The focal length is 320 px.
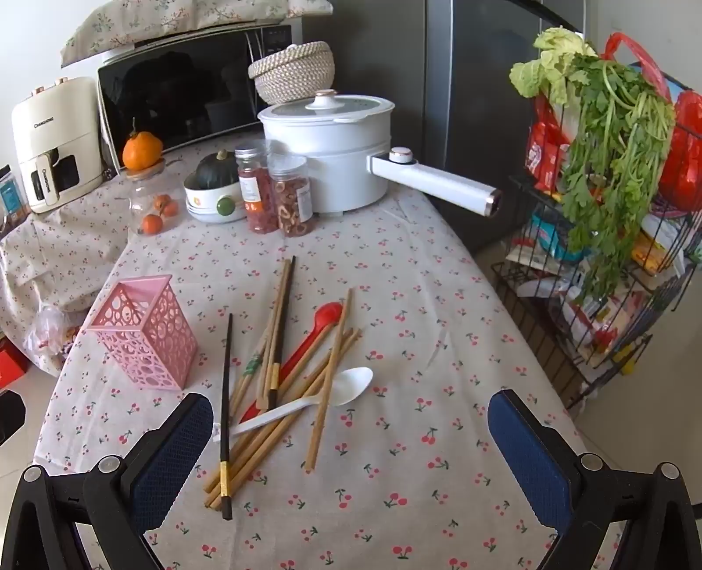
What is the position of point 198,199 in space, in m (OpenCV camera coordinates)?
(-0.269, -0.168, 0.512)

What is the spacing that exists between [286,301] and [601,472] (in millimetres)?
379

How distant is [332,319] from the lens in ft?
1.232

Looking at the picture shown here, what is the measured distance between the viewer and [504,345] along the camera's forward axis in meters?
0.335

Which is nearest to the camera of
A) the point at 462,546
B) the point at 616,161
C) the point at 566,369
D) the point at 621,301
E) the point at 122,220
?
the point at 462,546

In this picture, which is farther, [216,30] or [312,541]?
[216,30]

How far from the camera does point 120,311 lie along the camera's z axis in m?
0.291

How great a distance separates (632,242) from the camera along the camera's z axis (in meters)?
0.248

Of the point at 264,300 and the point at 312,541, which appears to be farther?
the point at 264,300

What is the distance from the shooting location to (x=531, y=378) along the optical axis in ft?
0.983

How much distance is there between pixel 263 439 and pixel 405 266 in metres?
0.296

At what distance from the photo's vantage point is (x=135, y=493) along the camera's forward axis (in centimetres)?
4.5

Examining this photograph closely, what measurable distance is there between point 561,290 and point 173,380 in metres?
0.526

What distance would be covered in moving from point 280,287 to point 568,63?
46.7 centimetres

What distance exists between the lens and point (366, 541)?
197 millimetres

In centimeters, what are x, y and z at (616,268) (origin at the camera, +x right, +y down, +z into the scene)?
(29.9, -3.0, 28.3)

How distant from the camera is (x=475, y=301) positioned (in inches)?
15.52

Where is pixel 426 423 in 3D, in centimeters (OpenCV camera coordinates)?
(6.7, 11.6, 27.7)

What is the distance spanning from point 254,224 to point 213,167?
0.472 ft

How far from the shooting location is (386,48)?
609mm

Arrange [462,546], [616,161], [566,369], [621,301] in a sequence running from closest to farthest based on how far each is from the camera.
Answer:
1. [462,546]
2. [616,161]
3. [621,301]
4. [566,369]

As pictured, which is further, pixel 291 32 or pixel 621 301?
pixel 291 32

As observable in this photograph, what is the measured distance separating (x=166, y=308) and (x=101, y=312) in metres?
0.075
